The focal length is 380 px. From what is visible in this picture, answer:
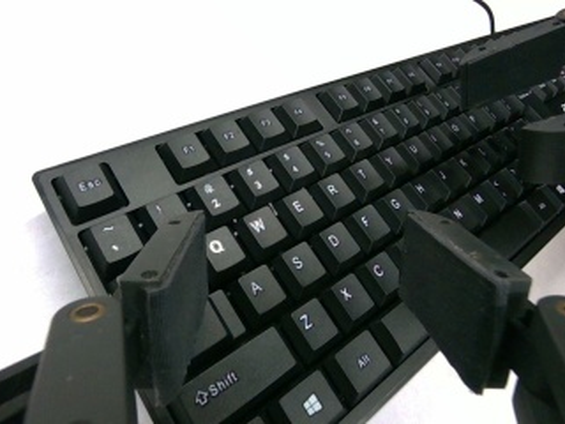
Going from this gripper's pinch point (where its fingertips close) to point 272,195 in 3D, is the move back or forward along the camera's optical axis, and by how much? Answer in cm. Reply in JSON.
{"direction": "forward", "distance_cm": 3.7}

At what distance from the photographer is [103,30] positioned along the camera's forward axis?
19.2cm

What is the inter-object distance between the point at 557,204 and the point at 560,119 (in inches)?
4.29

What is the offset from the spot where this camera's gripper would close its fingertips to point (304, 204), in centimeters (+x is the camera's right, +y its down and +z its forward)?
(0.1, -1.0, 3.8)

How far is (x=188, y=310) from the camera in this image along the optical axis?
8.3cm

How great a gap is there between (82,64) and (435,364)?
206 mm

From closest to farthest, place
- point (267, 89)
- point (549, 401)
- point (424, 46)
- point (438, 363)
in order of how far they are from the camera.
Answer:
1. point (549, 401)
2. point (438, 363)
3. point (267, 89)
4. point (424, 46)

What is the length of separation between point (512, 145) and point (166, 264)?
0.702 feet

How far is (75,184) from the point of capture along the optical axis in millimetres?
125

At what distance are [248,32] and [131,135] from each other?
0.349ft

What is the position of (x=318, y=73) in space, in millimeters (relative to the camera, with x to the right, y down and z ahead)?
(22, -83, 230)

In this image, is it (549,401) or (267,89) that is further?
(267,89)

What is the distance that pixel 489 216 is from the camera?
185 mm

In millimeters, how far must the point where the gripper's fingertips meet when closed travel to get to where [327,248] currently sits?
35

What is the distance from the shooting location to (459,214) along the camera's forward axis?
17.8 cm

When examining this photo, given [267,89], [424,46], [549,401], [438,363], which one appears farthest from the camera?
[424,46]

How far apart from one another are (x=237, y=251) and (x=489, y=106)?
0.186m

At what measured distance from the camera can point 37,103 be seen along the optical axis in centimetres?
15.9

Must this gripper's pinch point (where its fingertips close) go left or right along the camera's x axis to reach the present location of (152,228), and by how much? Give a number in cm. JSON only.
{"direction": "left", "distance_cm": 5.2}

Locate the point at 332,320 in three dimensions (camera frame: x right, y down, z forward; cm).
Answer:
(1.8, 3.9, 13.7)

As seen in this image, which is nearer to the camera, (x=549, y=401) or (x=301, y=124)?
(x=549, y=401)

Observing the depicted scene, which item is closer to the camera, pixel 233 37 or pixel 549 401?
pixel 549 401

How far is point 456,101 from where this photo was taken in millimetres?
220

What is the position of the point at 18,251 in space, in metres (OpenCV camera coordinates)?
(-0.091, 0.014, 0.128)

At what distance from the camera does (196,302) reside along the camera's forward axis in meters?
0.091

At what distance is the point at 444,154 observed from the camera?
19.7cm

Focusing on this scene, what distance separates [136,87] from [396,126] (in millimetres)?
130
